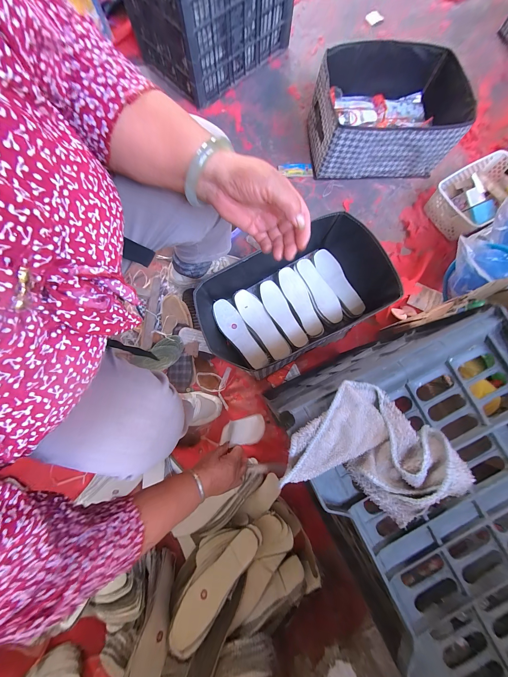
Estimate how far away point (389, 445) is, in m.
0.188
